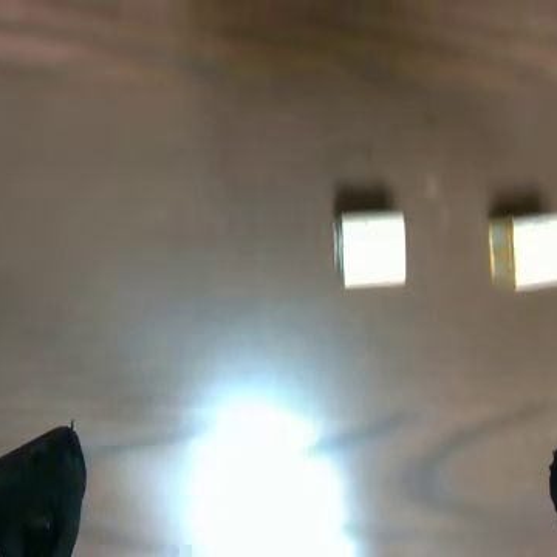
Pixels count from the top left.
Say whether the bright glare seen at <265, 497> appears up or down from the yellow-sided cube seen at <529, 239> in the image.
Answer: down
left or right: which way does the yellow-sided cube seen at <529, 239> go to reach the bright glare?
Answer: left
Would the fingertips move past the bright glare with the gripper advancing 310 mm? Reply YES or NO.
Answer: YES
